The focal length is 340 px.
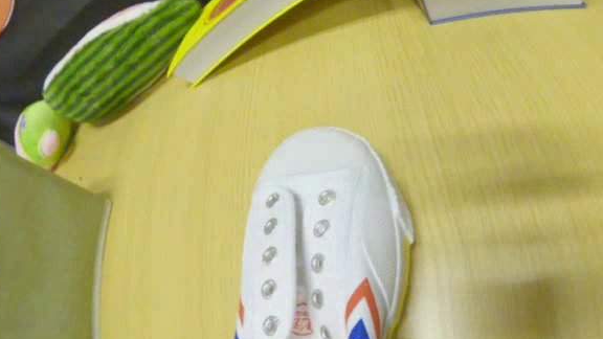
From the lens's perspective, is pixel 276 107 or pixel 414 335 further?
pixel 276 107

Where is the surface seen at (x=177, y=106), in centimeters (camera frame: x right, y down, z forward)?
(-15.1, -9.2, 39.3)

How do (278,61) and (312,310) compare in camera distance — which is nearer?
(312,310)

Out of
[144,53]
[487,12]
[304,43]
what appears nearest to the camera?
[487,12]

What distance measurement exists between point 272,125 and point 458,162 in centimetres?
15.7

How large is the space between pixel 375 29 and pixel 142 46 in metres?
0.29

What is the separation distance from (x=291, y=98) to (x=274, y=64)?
0.07 metres

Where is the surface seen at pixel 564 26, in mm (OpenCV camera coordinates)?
(218, -166, 215)

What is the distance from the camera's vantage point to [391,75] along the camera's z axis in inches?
10.31

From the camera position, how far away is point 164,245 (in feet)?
0.94

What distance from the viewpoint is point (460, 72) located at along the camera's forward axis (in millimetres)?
234

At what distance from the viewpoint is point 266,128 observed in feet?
0.96

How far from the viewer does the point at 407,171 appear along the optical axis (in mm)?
210

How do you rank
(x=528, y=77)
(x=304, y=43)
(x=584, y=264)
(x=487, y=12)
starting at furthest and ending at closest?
(x=304, y=43)
(x=487, y=12)
(x=528, y=77)
(x=584, y=264)

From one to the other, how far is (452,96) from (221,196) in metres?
0.20

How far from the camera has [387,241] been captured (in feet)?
0.48

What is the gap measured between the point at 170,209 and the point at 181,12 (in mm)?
316

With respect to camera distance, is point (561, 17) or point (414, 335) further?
point (561, 17)

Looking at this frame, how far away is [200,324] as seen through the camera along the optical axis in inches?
9.04

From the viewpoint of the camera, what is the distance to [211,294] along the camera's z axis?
237 millimetres

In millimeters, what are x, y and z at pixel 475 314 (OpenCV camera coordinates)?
(90, 85, 147)

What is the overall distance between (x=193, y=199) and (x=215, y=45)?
0.19m

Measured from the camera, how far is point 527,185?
16.9 centimetres
